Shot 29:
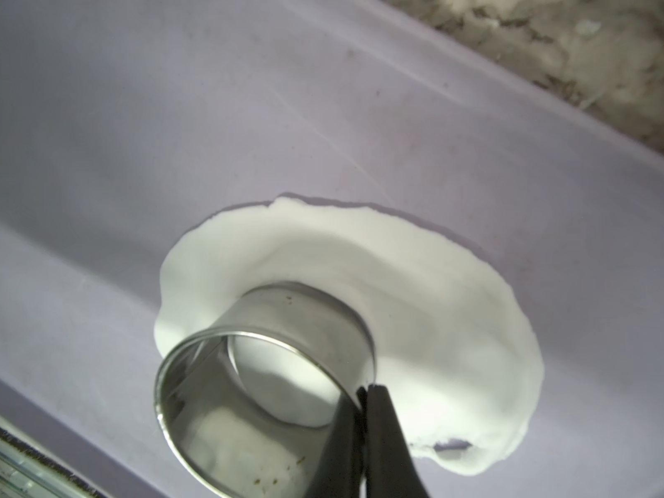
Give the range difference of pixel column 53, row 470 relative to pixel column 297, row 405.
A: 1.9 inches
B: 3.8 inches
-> B
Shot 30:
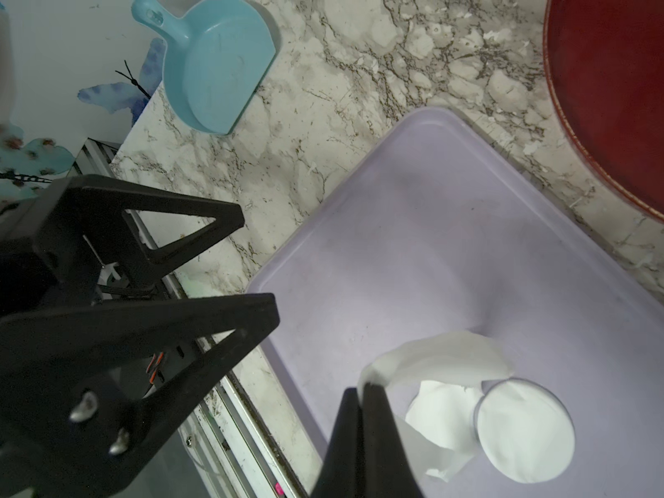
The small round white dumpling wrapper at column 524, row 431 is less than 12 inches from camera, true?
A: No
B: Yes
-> B
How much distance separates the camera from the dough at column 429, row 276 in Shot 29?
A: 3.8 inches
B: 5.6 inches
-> A
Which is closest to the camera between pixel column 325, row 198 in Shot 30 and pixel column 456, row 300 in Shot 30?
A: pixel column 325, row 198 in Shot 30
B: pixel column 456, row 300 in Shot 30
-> B
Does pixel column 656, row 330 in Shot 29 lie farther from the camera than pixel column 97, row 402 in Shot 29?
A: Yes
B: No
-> B
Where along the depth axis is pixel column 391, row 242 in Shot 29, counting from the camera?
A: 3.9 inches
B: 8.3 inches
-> A
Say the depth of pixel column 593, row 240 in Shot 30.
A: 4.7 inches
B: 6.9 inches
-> B
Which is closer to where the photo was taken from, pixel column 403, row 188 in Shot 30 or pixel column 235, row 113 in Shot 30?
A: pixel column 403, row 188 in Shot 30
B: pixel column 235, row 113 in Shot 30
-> A
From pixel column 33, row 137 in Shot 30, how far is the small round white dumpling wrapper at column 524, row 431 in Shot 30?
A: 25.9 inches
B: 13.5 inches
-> A
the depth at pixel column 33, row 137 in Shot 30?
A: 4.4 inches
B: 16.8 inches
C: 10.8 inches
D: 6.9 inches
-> B
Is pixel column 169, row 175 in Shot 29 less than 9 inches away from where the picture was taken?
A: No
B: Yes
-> B
